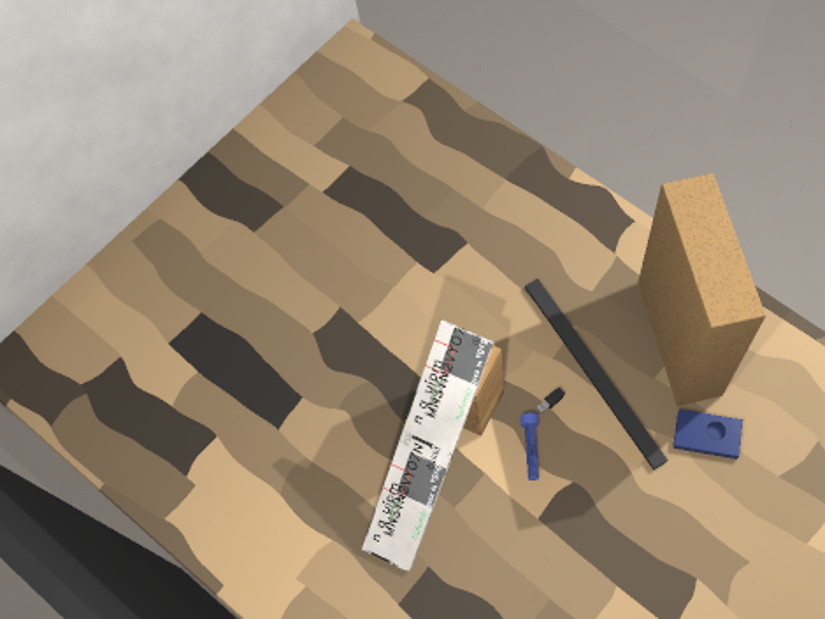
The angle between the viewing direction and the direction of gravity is 27°.
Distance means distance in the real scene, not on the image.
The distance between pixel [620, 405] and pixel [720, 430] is 0.107 metres.
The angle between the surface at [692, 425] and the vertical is 90°.
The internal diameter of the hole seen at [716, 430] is 0.020 metres.
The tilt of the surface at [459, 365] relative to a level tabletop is 37°.
